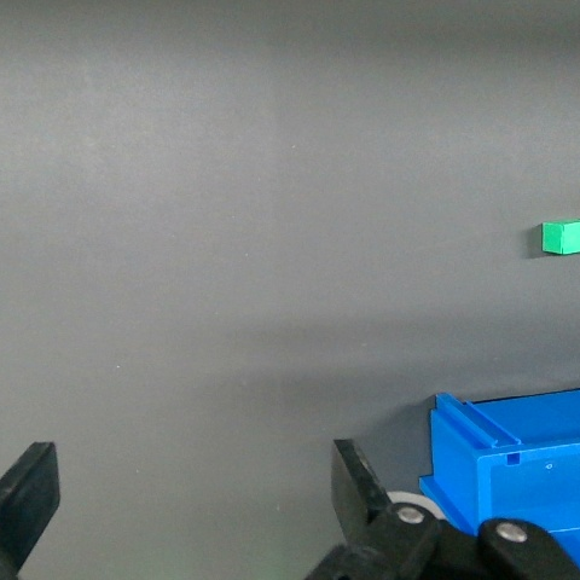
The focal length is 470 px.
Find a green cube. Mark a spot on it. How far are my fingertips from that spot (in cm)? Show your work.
Where the fingertips would meet: at (196, 472), depth ≈ 16.4 cm
Green cube: at (562, 236), depth ≈ 53.5 cm
Ahead = object depth - fingertip depth = 53.5 - 16.4 = 37.1 cm
Right of the fingertips ≈ 39.8 cm
Down from the fingertips ≈ -13.0 cm
Straight-line distance = √(ahead² + right² + down²) = √(37.1² + 39.8² + (-13.0)²) = 55.9 cm
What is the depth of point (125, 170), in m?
0.544
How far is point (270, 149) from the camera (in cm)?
54.3
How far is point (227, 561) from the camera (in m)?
0.641
